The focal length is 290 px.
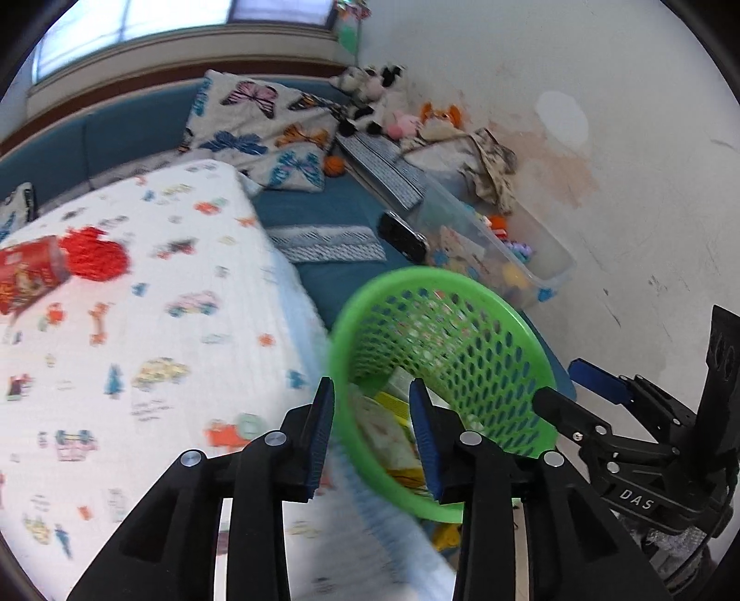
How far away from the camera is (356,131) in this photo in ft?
3.271

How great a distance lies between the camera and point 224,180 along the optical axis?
1.149 feet

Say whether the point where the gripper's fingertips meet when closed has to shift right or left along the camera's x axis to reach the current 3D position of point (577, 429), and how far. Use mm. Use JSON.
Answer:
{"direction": "right", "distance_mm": 110}

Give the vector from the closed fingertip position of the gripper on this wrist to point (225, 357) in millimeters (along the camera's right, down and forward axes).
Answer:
(-115, 0, 77)

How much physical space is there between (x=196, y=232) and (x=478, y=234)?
0.572 meters

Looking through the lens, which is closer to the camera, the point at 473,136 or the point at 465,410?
the point at 465,410

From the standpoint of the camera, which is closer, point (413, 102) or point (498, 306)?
point (498, 306)

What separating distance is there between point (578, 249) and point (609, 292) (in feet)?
0.508

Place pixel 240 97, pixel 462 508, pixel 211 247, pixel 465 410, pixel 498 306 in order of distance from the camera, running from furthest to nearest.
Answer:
pixel 240 97 → pixel 465 410 → pixel 498 306 → pixel 211 247 → pixel 462 508

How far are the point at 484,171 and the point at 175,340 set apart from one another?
2.851 feet

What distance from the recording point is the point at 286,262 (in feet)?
0.995

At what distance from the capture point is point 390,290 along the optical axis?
0.968 ft

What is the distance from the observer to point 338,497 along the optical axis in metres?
0.169

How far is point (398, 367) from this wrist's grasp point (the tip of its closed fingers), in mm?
326

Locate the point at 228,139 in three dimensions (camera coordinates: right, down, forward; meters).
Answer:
(-0.492, -0.614, 0.769)

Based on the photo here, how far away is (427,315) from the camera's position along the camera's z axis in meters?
0.371

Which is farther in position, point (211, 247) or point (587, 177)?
point (587, 177)

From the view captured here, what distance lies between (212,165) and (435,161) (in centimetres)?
68.9

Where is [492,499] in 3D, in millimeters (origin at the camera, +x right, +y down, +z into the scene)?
(29, 44, 53)

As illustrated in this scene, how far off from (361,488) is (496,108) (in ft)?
3.454

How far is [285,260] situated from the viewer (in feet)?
0.993

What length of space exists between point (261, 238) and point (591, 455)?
34.6 cm

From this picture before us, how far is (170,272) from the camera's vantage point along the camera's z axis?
237 millimetres

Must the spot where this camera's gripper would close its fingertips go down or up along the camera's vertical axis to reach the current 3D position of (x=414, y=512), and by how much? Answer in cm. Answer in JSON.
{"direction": "down", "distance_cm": 11.3}

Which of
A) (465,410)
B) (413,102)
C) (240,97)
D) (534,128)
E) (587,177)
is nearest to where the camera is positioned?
(465,410)

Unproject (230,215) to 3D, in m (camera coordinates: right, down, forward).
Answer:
(-0.172, -0.123, 0.308)

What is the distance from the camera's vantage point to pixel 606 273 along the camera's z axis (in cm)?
58.7
